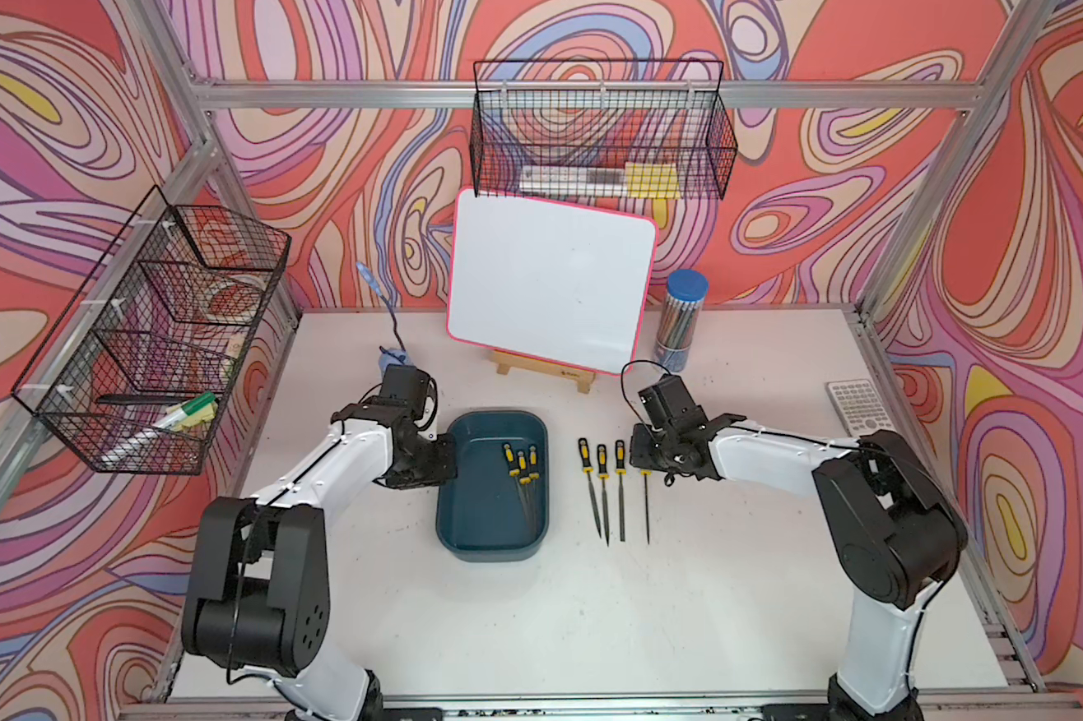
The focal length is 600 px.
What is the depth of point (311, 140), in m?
0.984
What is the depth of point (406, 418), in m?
0.695
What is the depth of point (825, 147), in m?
1.005
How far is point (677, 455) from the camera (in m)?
0.756
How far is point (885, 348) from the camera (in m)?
1.213
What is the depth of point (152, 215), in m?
0.816
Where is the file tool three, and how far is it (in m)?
(619, 446), 1.012 m
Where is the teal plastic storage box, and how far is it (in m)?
(484, 514), 0.922 m
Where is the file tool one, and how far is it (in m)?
(588, 469), 0.990 m
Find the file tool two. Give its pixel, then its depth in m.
(602, 457), 0.999 m
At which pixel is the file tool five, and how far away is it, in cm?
(532, 451), 100.1 cm
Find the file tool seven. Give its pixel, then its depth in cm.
(522, 461), 98.6 cm
